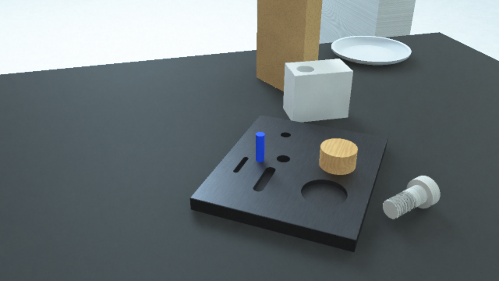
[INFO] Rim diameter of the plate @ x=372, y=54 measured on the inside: 13.1 cm
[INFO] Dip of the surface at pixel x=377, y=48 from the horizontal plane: 2°
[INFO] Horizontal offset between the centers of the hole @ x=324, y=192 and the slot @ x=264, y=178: 6.4 cm
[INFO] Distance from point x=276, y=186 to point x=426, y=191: 14.9 cm
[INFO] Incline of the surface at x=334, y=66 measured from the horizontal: 0°
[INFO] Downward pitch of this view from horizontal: 30°
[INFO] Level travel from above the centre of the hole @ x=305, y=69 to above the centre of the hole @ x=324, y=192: 20.2 cm
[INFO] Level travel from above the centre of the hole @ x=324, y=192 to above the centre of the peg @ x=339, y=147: 5.6 cm
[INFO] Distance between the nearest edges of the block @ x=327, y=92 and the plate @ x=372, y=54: 15.0 cm
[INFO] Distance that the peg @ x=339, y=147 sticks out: 2.2 cm
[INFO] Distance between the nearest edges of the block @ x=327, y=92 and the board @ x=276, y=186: 2.0 cm
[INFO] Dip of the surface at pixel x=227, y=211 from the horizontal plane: 89°
